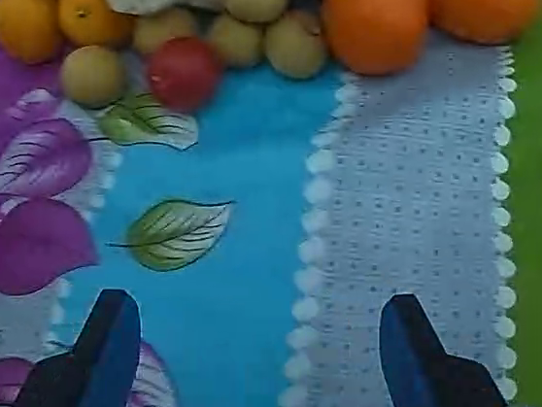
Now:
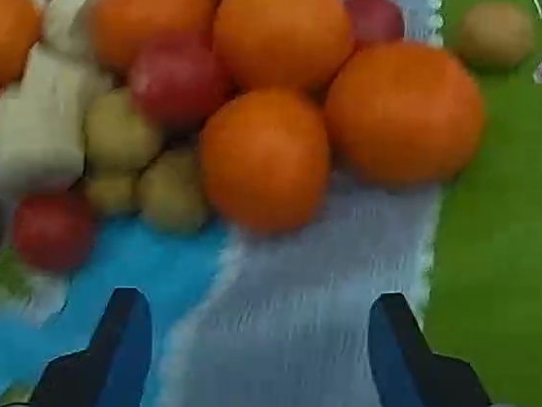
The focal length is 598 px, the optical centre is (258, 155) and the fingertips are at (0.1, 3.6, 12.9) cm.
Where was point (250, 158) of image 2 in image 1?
[373, 8]
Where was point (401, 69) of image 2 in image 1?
out of view
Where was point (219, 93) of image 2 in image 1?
out of view
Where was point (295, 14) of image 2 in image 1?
out of view
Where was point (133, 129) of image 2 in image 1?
out of view
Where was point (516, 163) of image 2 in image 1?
out of view
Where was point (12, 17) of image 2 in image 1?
out of view
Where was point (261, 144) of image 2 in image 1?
out of view
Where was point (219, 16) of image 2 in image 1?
out of view
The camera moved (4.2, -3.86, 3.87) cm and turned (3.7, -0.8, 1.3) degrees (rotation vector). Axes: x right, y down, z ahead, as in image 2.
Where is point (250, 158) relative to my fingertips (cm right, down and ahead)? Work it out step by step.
Match in image 1: (373, 8)
Lens distortion: small
Corrected for the turn = (373, 8) rotated by (-3.7, 0.8, -1.3) degrees = (377, 45)
Shift in x = 377 - 250 = 127 px
Pixels from centre = 377 - 258 = 119 px
Depth = (focal length * move right - pixels from centre * move ahead) / shift = (598 * 4.2 - 119 * 3.87) / 127 = (2511.6 - 460.53) / 127 = 2051.07 / 127 = 16.2 cm
Right of the camera = (x - centre x) * depth / focal length = (250 - 258) * 16.2 / 598 = -0.2 cm
Down from the camera = (y - centre y) * depth / focal length = (158 - 155) * 16.2 / 598 = 0.1 cm
Offset = (right, down, depth) - fingertips = (-0.2, 0.1, 16.2) - (0.1, 3.6, 12.9) = (-0.3, -3.5, 3.3) cm
Would the fingertips close on that exact spot? no
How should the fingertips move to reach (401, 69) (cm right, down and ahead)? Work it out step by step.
Match in image 1: out of view, so can't triangulate
Depth ≈ 16.0 cm
Right of the camera = (x - centre x) * depth / focal length = (401 - 258) * 16.0 / 598 = 3.8 cm
Down from the camera = (y - centre y) * depth / focal length = (69 - 155) * 16.0 / 598 = -2.3 cm
Offset = (right, down, depth) - fingertips = (3.8, -2.3, 16.0) - (0.1, 3.6, 12.9) = (3.7, -5.9, 3.1) cm
Would the fingertips close on that exact spot? no
